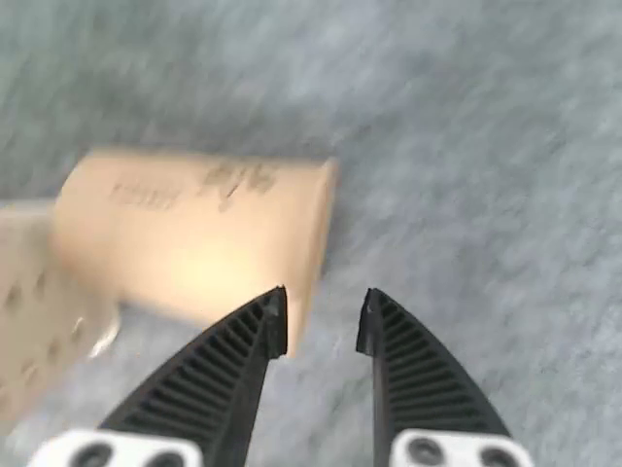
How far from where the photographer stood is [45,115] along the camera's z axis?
0.636ft

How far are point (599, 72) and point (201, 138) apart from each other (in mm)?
173

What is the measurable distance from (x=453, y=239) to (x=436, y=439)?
0.439 ft

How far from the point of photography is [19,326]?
0.492ft

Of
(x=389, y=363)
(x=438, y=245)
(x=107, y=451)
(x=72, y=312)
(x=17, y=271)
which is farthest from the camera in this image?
(x=438, y=245)

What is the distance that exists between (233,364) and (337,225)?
112 millimetres

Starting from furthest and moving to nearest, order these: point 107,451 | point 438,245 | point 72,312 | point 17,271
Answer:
point 438,245
point 72,312
point 17,271
point 107,451

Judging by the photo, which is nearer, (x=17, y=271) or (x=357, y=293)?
(x=17, y=271)

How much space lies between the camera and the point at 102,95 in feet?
0.63

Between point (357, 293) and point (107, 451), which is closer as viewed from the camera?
point (107, 451)

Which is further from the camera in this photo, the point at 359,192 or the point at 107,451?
the point at 359,192

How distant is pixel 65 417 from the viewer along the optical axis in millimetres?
220

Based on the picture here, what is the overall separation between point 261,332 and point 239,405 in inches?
0.84

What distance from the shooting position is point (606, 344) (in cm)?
20.8

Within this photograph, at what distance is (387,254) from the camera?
0.20 m

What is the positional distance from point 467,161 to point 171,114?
0.433 feet

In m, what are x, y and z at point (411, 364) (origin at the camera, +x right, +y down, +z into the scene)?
(0.021, 0.029, 0.099)

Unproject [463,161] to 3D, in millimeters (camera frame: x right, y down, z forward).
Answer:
(63, -32, 194)

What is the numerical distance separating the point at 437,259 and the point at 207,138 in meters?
0.12

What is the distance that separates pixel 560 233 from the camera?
0.652 ft

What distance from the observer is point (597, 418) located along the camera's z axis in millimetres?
216

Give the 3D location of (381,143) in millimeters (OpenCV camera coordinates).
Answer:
(27, -40, 193)

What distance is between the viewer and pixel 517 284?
0.667 feet
